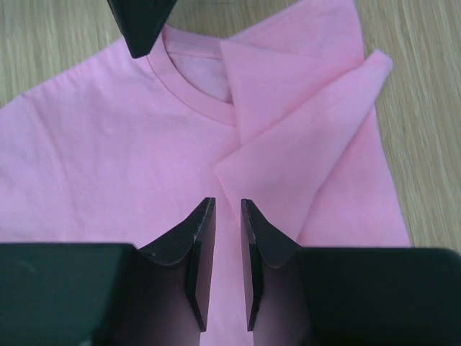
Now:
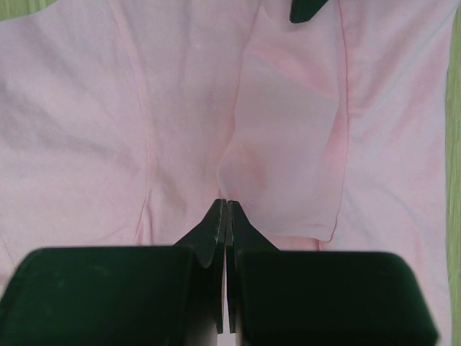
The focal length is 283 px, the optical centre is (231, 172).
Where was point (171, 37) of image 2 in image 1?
[84, 128]
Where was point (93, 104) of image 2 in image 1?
[20, 196]
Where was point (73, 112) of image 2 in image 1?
[3, 205]
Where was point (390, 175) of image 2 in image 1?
[329, 228]
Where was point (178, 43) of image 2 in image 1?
[90, 131]
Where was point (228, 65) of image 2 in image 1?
[138, 143]
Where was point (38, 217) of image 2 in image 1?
out of view
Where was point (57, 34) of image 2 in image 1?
out of view
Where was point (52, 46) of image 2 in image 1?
out of view
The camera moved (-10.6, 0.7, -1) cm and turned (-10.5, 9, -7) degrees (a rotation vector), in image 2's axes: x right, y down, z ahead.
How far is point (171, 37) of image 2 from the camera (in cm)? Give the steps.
Match in image 1: (84, 128)
Lens distortion: small
With the camera's turn undone = (84, 128) rotated by (10.5, -9, 7) degrees = (22, 41)
Disparity in x = 22 − 171 = -149 px
Pixels from centre = 22 − 231 = -209 px
Depth = (focal length × move right − pixels from centre × move ahead) / disparity = (283 × (-10.6) − (-209) × (-1)) / (-149) = (-2999.8 − 209) / (-149) = -3208.8 / (-149) = 21.5 cm
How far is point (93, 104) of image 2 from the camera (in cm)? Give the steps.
Match in image 1: (20, 196)
Lens distortion: small
With the camera's turn undone = (20, 196) rotated by (10.5, -9, 7) degrees = (-60, 111)
Disparity in x = -60 − 93 = -153 px
Pixels from centre = -60 − 231 = -291 px
Depth = (focal length × move right − pixels from centre × move ahead) / disparity = (283 × (-10.6) − (-291) × (-1)) / (-153) = (-2999.8 − 291) / (-153) = -3290.8 / (-153) = 21.5 cm
